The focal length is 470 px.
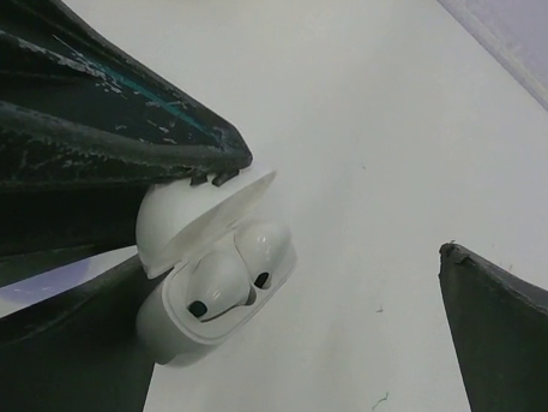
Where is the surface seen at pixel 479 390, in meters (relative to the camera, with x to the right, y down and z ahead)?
(0.052, 0.047, 0.114)

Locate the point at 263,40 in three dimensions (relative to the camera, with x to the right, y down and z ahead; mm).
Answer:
(-8, -123, 346)

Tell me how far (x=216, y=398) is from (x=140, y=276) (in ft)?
0.509

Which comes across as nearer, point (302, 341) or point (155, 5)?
point (302, 341)

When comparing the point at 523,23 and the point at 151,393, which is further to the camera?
the point at 523,23

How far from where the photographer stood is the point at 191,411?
24.7 centimetres

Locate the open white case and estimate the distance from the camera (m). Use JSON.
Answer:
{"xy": [210, 281], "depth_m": 0.102}

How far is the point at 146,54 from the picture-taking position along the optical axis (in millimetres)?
298

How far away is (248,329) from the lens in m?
0.275

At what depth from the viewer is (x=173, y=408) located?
24.4 cm

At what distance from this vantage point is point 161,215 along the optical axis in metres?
0.098

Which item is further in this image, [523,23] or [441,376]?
[523,23]

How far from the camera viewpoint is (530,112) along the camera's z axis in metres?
0.496

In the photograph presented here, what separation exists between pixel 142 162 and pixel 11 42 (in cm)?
2.9

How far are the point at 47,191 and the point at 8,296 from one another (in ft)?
0.478

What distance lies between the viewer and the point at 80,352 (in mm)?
93

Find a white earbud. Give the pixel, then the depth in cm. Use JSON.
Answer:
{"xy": [258, 250], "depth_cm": 11.5}

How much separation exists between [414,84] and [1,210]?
1.254 feet

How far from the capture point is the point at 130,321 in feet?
0.385
